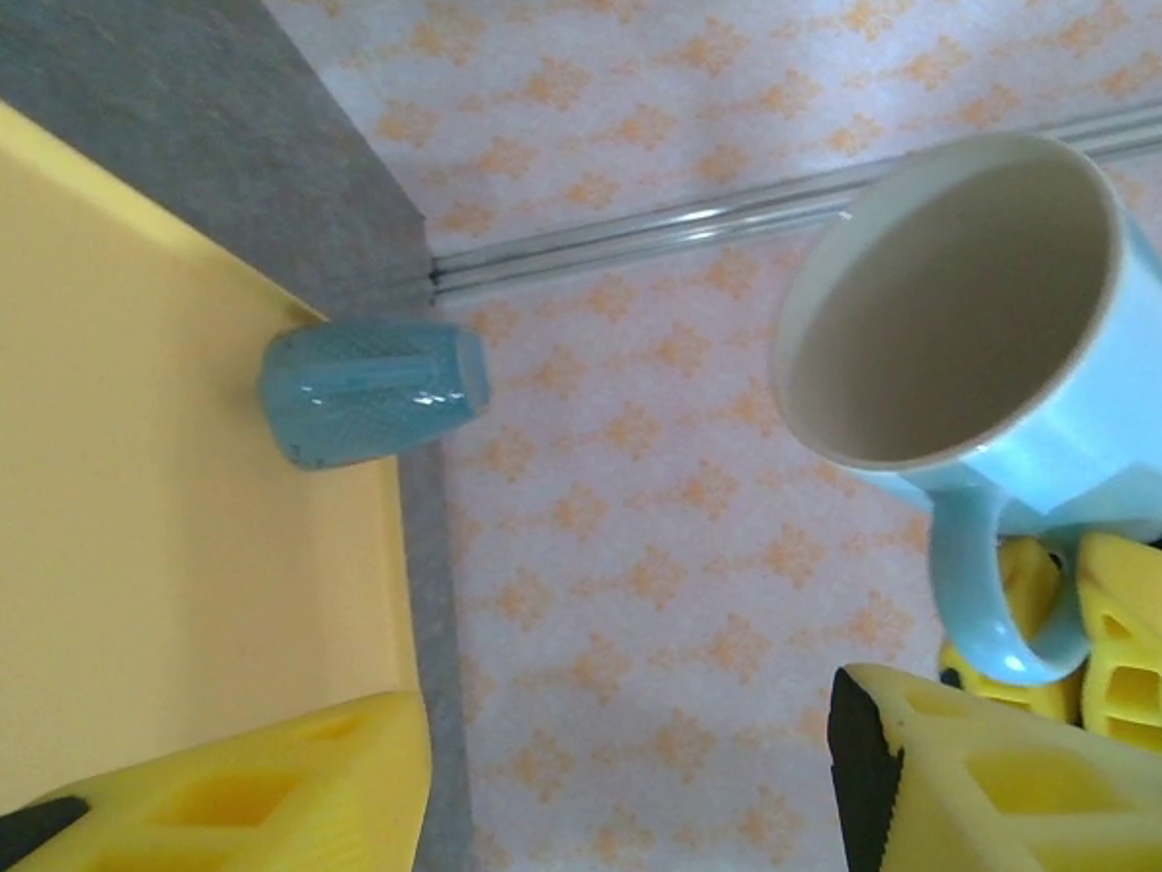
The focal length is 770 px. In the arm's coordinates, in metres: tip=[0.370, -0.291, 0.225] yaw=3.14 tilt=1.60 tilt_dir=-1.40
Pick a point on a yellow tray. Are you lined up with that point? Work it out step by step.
Yellow tray: at (202, 592)
Where the gripper would land if it went straight down: left of the image
Offset right in the image ≈ 0.060 m
Offset up in the image ≈ 0.210 m
Image right, in the arm's axes = (cos(yaw), sin(yaw)) = (cos(3.14), sin(3.14)) = (-1.000, 0.002)
Image up, in the arm's axes = (-sin(yaw), cos(yaw)) = (-0.002, -1.000)
Move = offset right * image right + offset up * image up = 0.060 * (-1.000, 0.002) + 0.210 * (-0.002, -1.000) = (-0.060, -0.210) m
Target = tip + move = (0.370, -0.291) + (-0.060, -0.210) = (0.310, -0.501) m
Length of the move = sqrt((-0.060)^2 + (-0.210)^2) = 0.218 m
Lined up (within 0.02 m)? 0.218 >= 0.02, so no
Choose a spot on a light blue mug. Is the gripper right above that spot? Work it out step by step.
Light blue mug: at (990, 351)
Where the gripper would land if it went straight down: left of the image
Offset right in the image ≈ 0.001 m
Offset up in the image ≈ 0.132 m
Image right, in the arm's axes = (cos(yaw), sin(yaw)) = (cos(3.14), sin(3.14)) = (-1.000, 0.002)
Image up, in the arm's axes = (-sin(yaw), cos(yaw)) = (-0.002, -1.000)
Move = offset right * image right + offset up * image up = 0.001 * (-1.000, 0.002) + 0.132 * (-0.002, -1.000) = (-0.001, -0.132) m
Target = tip + move = (0.370, -0.291) + (-0.001, -0.132) = (0.369, -0.423) m
Length of the move = sqrt((-0.001)^2 + (-0.132)^2) = 0.132 m
Lined up (within 0.02 m)? 0.132 >= 0.02, so no
